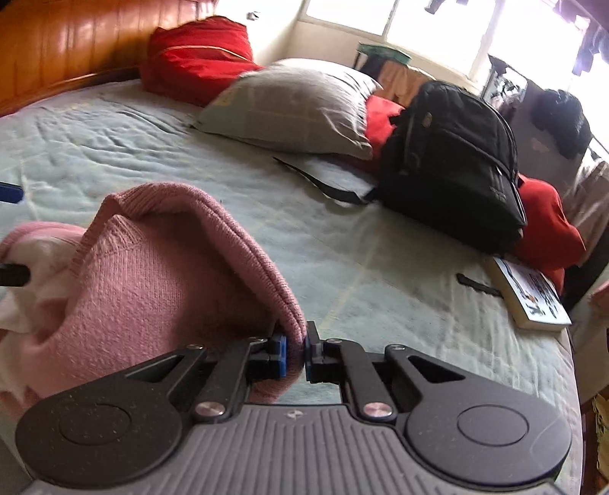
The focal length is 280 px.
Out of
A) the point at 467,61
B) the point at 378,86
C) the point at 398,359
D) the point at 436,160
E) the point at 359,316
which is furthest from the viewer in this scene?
the point at 467,61

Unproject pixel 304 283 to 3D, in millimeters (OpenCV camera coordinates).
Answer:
(12, 27, 344)

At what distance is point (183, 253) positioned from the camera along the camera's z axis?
0.14 metres

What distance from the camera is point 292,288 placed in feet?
1.09

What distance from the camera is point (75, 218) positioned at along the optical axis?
31.0 cm

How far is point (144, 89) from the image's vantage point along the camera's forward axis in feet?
2.80

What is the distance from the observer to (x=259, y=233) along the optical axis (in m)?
0.40

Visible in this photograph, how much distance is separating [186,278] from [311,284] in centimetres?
22.7

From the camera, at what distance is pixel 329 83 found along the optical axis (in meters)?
0.66

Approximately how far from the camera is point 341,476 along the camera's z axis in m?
0.04

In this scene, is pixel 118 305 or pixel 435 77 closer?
pixel 118 305

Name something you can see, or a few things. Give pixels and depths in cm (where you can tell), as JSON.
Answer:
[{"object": "wooden headboard", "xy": [69, 50]}, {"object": "book", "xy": [533, 301], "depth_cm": 45.1}]

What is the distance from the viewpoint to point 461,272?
46.9 centimetres

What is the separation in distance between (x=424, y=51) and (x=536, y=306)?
7.402 feet

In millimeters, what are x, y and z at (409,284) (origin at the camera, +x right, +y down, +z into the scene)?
(171, 34, 397)

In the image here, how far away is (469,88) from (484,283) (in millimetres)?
2052

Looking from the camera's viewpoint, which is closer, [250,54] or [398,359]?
[398,359]

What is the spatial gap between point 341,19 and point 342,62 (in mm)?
457
